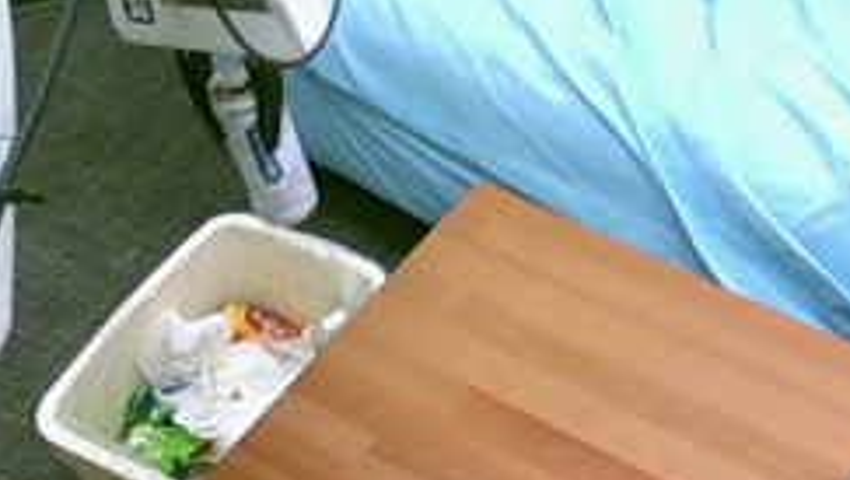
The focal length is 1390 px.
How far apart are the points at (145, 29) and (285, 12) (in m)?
0.156
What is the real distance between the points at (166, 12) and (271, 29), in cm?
10.3
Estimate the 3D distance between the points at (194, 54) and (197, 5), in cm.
5.6
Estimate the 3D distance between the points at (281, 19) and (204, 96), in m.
0.137
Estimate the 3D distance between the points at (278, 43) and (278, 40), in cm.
0.3
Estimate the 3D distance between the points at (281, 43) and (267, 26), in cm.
1.7
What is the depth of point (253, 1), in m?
1.066
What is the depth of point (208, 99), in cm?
116.3
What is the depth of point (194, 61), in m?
1.144
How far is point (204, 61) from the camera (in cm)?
114.6
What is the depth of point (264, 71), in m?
1.114
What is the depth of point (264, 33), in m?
1.076
